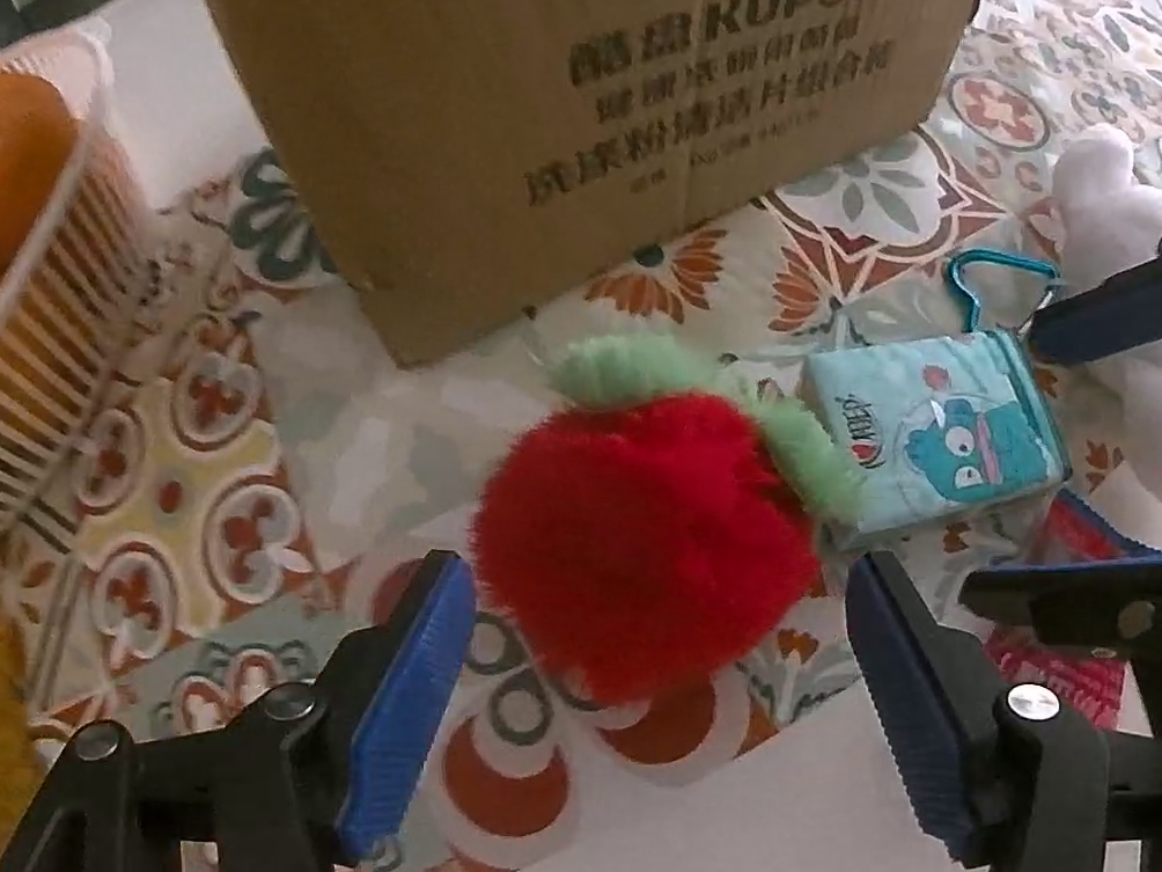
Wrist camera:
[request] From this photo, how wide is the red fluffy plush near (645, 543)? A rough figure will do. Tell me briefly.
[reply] Around 60 millimetres across.
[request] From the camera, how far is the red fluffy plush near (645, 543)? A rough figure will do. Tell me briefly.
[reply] Close to 127 millimetres.
